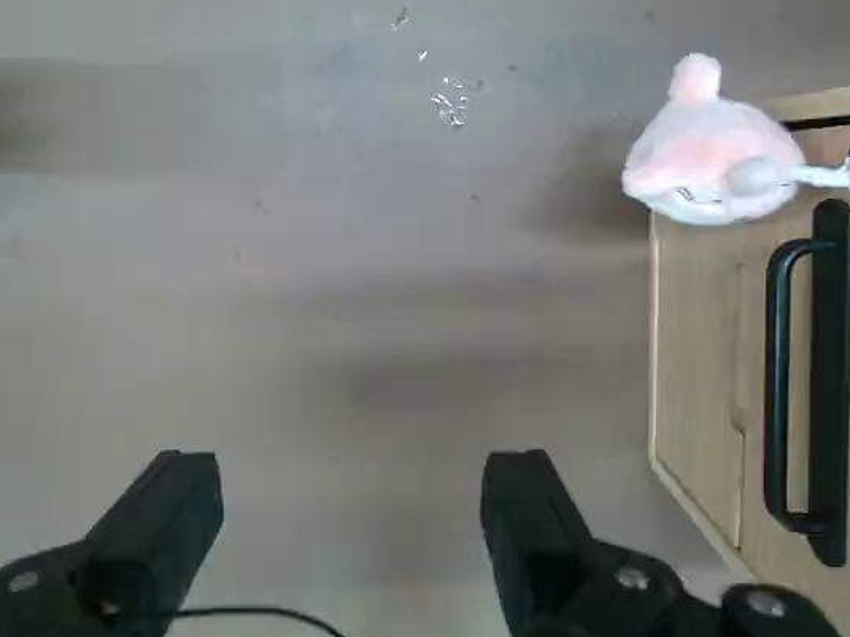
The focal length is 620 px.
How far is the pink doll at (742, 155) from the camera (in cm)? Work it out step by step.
Real size ≈ 6.8 cm
Opposite edges: (691, 223), (771, 118)
Size in pixels = √((771 − 691)² + (223 − 118)²) = 132 px
Distance = focal length × real size / size in pixels = 620 × 6.8 / 132 = 31.9 cm
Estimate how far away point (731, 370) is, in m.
0.44
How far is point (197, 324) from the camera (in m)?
0.59
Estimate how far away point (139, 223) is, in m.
0.57
